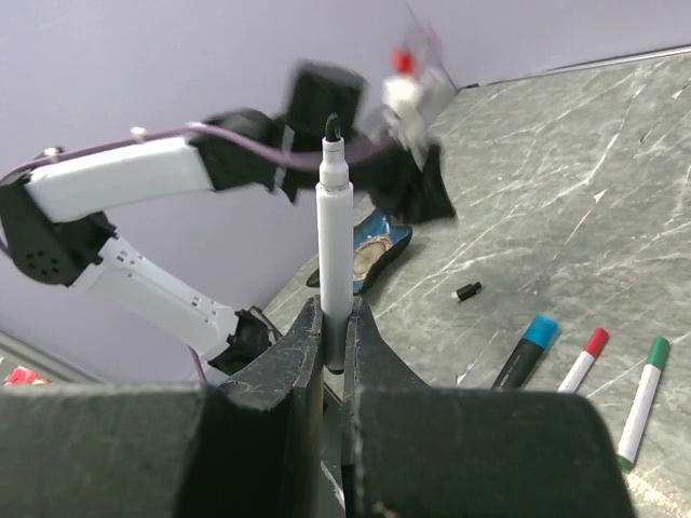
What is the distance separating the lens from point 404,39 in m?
0.96

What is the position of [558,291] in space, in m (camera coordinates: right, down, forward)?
(0.237, 0.041, 0.488)

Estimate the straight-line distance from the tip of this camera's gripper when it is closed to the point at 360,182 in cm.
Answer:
30.8

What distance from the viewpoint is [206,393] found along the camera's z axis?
3.5 cm

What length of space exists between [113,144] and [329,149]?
41.5 centimetres

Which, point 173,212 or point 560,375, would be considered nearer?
point 560,375

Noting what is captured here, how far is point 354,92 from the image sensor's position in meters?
0.37

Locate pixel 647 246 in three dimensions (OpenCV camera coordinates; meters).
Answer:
(0.320, -0.011, 0.457)

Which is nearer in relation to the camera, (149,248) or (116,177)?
(116,177)

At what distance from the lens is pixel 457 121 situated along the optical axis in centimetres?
92.6

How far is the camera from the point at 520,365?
0.44m

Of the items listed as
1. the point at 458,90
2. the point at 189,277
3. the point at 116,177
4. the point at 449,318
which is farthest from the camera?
the point at 458,90

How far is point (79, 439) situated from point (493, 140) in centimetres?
83.5

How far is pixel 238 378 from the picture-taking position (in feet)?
0.27

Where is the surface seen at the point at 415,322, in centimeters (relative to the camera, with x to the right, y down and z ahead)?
(8.7, 9.2, 59.7)

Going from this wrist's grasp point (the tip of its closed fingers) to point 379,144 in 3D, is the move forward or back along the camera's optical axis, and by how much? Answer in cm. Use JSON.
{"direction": "forward", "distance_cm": 29.0}

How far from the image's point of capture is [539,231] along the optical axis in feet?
1.86

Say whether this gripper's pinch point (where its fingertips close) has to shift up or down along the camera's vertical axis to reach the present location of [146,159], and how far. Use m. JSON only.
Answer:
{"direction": "up", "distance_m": 0.112}

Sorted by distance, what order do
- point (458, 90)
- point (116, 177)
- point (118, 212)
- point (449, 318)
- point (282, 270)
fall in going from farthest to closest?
point (458, 90) → point (282, 270) → point (118, 212) → point (449, 318) → point (116, 177)

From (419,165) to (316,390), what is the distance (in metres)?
0.39

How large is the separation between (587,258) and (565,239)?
1.86 inches

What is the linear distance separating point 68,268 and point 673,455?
595 mm

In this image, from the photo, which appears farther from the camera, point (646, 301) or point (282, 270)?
point (282, 270)

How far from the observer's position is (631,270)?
451 mm

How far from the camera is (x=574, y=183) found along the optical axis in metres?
0.58

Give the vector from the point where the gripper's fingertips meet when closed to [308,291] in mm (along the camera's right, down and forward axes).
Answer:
(-84, 51, 688)

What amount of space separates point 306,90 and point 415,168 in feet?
0.47
